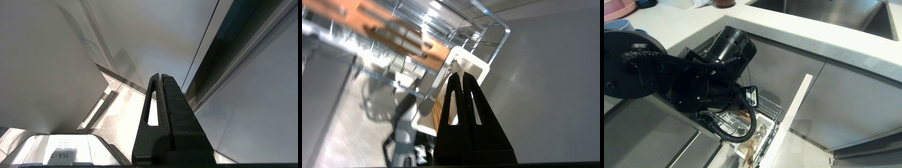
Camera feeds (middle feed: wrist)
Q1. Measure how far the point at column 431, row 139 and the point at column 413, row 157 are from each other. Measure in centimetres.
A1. ~11.3 centimetres

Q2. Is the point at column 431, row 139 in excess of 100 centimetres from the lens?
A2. No

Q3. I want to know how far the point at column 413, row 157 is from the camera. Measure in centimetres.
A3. Roughly 67.9 centimetres from the viewpoint.

